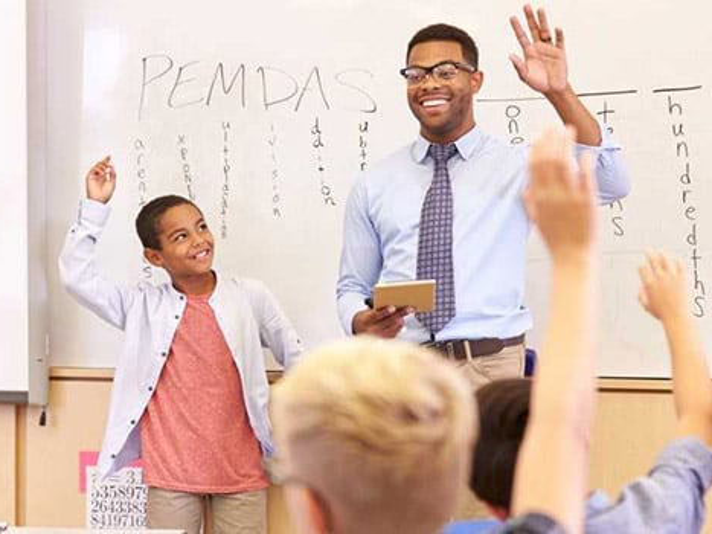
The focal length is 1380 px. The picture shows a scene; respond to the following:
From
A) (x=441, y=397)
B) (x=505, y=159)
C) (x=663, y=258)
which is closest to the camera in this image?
(x=441, y=397)

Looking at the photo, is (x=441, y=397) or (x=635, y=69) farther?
(x=635, y=69)

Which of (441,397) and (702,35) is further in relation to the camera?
(702,35)

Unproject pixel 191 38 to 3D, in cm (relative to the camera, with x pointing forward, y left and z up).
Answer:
(392, 47, 65)

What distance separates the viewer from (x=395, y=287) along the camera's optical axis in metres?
3.20

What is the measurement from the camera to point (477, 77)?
3550 mm

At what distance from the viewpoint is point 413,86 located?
139 inches

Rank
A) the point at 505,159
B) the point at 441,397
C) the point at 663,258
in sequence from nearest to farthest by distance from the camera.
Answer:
the point at 441,397, the point at 663,258, the point at 505,159

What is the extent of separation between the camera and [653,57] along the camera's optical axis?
3641 mm

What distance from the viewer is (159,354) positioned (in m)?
3.70

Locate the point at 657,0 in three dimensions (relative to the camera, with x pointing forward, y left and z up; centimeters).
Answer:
(365, -79, 70)

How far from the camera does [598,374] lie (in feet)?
12.0

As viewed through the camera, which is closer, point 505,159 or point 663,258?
point 663,258

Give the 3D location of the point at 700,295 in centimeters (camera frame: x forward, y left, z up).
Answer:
(363, -90, -7)

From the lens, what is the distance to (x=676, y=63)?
363 centimetres

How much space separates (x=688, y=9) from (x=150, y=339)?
1.67m

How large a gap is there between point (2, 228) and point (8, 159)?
0.20m

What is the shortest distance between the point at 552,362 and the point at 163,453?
8.64 feet

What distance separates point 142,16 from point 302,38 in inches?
18.9

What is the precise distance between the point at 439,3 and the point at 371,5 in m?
0.19

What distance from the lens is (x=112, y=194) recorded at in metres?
3.85

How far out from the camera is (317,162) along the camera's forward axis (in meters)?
3.85

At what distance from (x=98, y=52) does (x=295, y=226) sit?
0.77 meters
